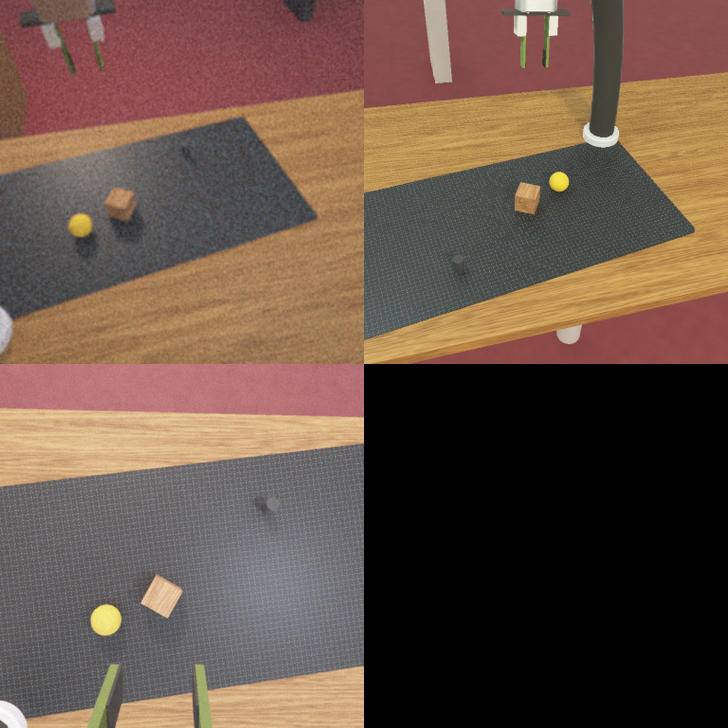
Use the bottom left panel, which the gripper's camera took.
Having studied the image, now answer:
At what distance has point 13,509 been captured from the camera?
45.7 centimetres

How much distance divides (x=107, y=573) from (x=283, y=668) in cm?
30.7

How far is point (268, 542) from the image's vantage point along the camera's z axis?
48.2cm

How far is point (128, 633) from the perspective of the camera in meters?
0.464

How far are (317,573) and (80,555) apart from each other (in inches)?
14.53

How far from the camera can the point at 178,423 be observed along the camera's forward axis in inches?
18.83

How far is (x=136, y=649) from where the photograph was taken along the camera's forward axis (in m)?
0.464

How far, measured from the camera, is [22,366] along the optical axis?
4.569 feet

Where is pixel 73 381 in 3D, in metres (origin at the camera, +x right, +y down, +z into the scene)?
(-0.499, -0.759, 1.407)

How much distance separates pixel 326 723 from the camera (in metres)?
0.481

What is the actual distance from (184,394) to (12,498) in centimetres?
120.0

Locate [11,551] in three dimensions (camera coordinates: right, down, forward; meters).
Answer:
(-0.256, 0.007, 0.455)

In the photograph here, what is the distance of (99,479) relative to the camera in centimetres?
46.7

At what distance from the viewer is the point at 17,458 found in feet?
1.511

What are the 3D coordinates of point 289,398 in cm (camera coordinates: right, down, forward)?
(50.9, -70.1, 147.3)

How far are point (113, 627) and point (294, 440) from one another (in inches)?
15.63
